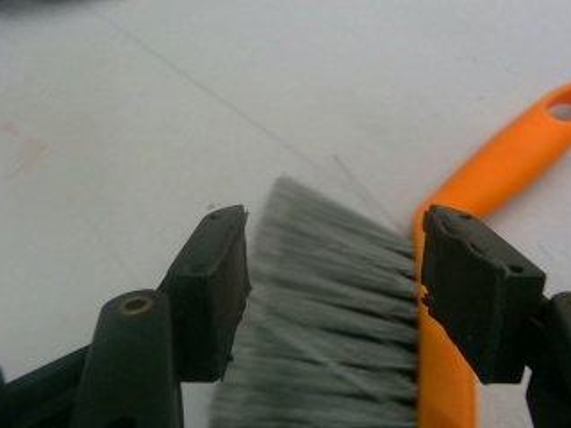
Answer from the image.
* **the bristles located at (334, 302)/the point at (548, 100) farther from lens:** point at (548, 100)
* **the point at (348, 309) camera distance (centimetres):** 14.8
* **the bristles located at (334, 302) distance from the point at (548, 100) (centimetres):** 13.8
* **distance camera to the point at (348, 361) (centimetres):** 13.8
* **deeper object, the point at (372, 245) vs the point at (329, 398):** point at (372, 245)
